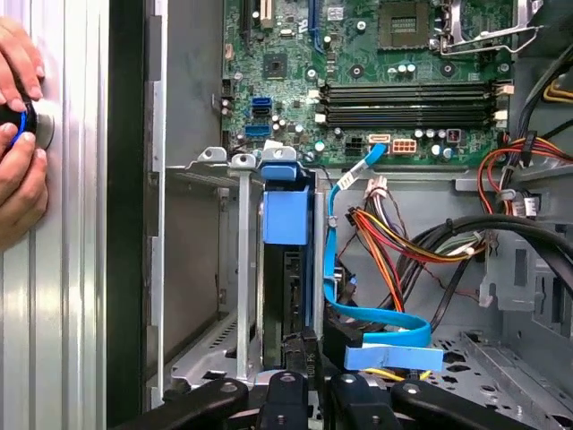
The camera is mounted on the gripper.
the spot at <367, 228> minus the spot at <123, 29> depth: 92 mm
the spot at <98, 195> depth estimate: 366 mm
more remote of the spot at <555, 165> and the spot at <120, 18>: the spot at <555, 165>
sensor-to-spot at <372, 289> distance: 320 mm
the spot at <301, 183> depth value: 179 mm
